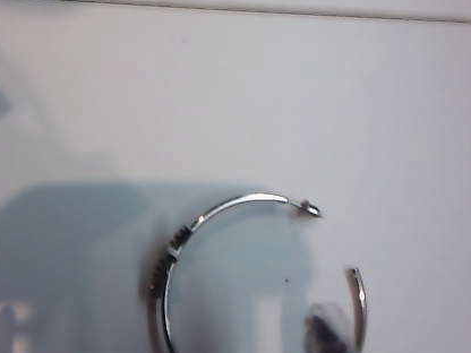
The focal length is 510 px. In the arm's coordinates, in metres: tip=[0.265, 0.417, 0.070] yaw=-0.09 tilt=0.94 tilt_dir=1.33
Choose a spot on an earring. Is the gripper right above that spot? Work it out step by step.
Earring: at (220, 287)
Going straight down, the gripper lands at: (135, 323)
Offset right in the picture ≈ 0.020 m
Offset up in the picture ≈ 0.009 m
Picture right, in the arm's axes = (cos(yaw), sin(yaw)) = (cos(-0.09), sin(-0.09)) = (0.996, -0.090)
Picture up, in the arm's axes = (-sin(yaw), cos(yaw)) = (0.090, 0.996)
Move = offset right * picture right + offset up * picture up = 0.020 * (0.996, -0.090) + 0.009 * (0.090, 0.996) = (0.021, 0.007) m
New position = tip + move = (0.265, 0.417) + (0.021, 0.007) = (0.286, 0.424) m
Length of the move = sqrt(0.021^2 + 0.007^2) = 0.022 m
Lined up (within 0.02 m)? 0.022 >= 0.02, so no
